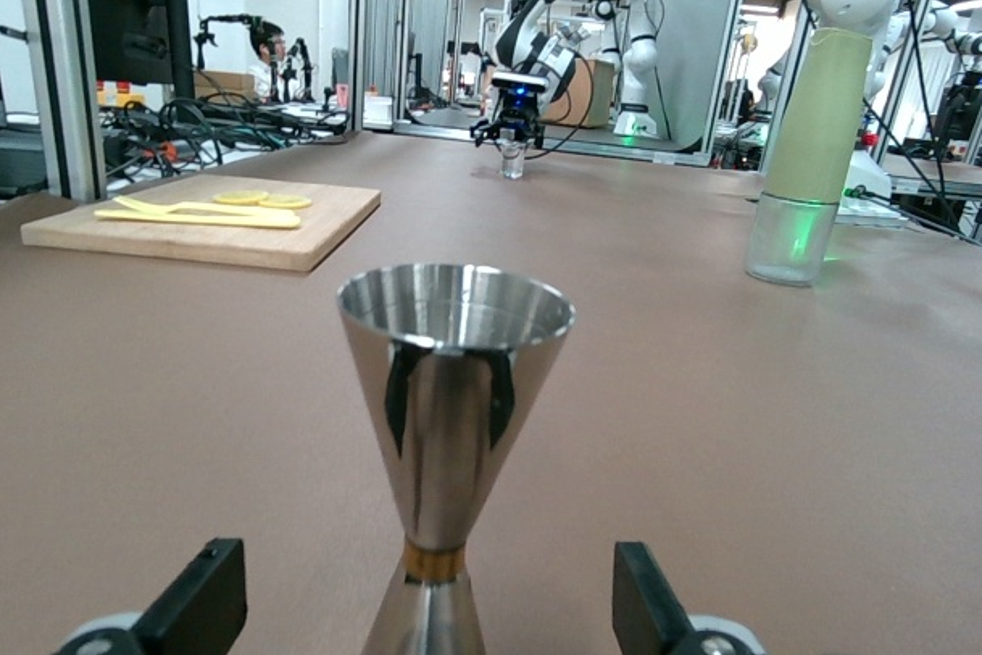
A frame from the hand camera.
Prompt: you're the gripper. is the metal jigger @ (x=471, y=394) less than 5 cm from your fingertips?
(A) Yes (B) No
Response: (B)

